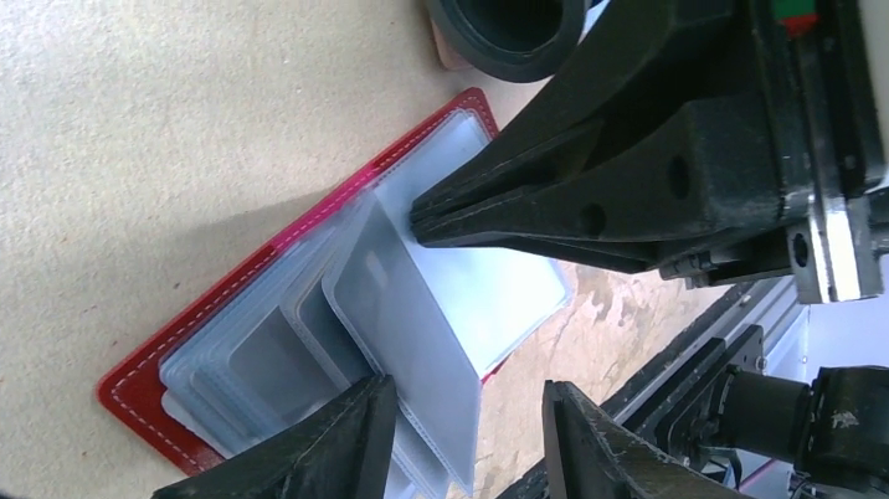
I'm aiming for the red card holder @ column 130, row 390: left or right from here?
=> It's left for the red card holder @ column 130, row 390.
